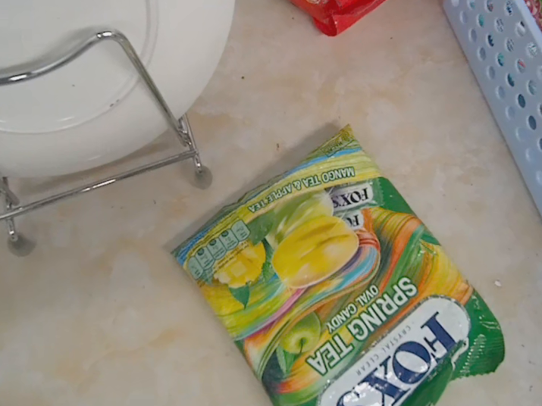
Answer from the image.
Operator: the depth at pixel (x=528, y=294)?
Robot: Approx. 31 cm.
Operator: Hey, which is nearer the camera, pixel (x=305, y=34) or pixel (x=4, y=62)?
Robot: Pixel (x=4, y=62).
Operator: What depth does the camera see pixel (x=505, y=345) at?
Robot: Approx. 30 cm.
Operator: I need to know if pixel (x=61, y=263) is closer than 70 cm to the camera.
Robot: Yes.
Operator: How far from the camera would you say pixel (x=318, y=240) is?
Robot: Approx. 29 cm.
Operator: Say how far pixel (x=61, y=263) is from pixel (x=318, y=240).
Robot: Approx. 15 cm.
Operator: How far apart, point to point, are pixel (x=528, y=294) and pixel (x=4, y=62)?
Robot: Approx. 30 cm.
